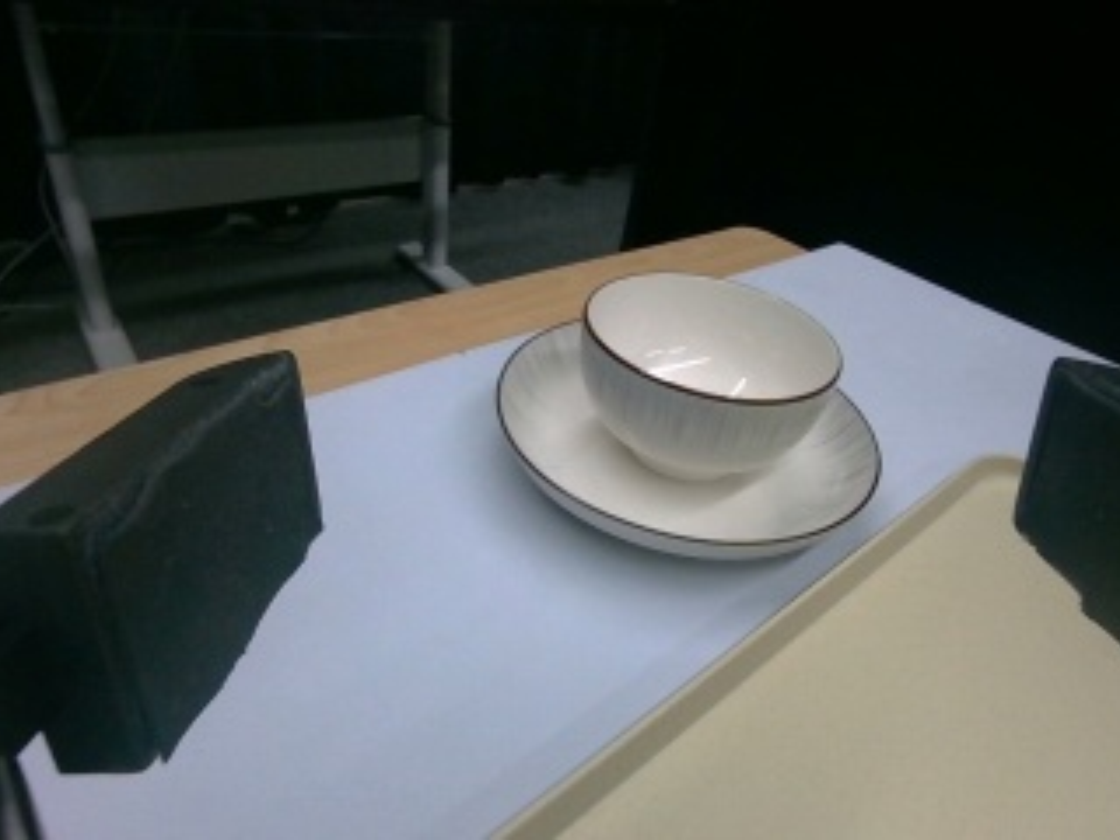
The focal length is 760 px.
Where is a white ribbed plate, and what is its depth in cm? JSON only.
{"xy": [747, 516], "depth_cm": 34.3}
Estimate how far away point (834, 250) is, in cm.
66.6
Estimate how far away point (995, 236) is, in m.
0.846
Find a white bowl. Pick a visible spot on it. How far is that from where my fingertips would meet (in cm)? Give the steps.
Where the fingertips would meet: at (649, 387), depth ≈ 10.8 cm
White bowl: at (712, 365), depth ≈ 38.9 cm
Forward = object depth - fingertip depth = 38.9 - 10.8 = 28.1 cm
Right of the fingertips ≈ 4.4 cm
Down from the fingertips ≈ -2.3 cm
Total distance = √(forward² + right² + down²) = √(28.1² + 4.4² + (-2.3)²) = 28.5 cm
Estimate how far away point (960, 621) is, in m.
0.314
